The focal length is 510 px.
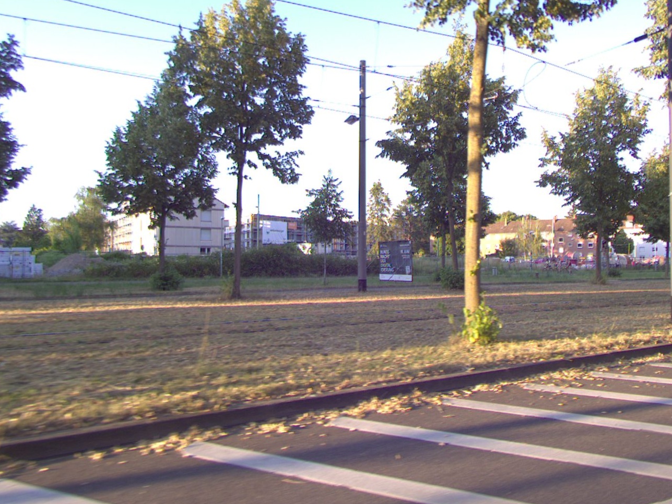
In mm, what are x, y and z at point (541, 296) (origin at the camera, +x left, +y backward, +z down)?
(-6434, -15948, 1335)

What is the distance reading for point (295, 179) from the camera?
60.4 ft

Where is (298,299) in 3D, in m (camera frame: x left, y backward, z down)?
(1.09, -15.27, 1.34)

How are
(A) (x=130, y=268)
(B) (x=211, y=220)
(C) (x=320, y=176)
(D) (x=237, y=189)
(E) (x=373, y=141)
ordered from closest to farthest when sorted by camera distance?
(D) (x=237, y=189)
(E) (x=373, y=141)
(C) (x=320, y=176)
(A) (x=130, y=268)
(B) (x=211, y=220)

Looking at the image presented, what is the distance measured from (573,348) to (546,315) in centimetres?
413

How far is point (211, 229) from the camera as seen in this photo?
79.8 meters

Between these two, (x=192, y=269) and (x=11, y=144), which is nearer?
(x=11, y=144)

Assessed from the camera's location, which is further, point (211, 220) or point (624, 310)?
point (211, 220)

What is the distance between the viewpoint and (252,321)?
32.2 ft

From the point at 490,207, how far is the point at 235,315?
30036 millimetres

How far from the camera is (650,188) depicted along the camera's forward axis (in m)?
27.6

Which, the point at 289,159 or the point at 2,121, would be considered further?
the point at 2,121

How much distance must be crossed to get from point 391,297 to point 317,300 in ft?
8.12

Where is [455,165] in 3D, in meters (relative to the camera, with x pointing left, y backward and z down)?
(-5.35, -22.77, -3.71)

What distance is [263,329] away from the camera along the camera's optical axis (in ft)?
29.7

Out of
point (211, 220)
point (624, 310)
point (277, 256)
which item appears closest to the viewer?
point (624, 310)

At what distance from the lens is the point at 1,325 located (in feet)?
31.1

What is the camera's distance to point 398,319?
1010 cm

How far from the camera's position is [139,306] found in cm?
1289

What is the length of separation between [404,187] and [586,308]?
25207mm

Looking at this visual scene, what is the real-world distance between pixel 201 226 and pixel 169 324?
72045mm

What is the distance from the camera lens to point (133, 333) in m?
8.57

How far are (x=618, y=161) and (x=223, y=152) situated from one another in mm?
22398
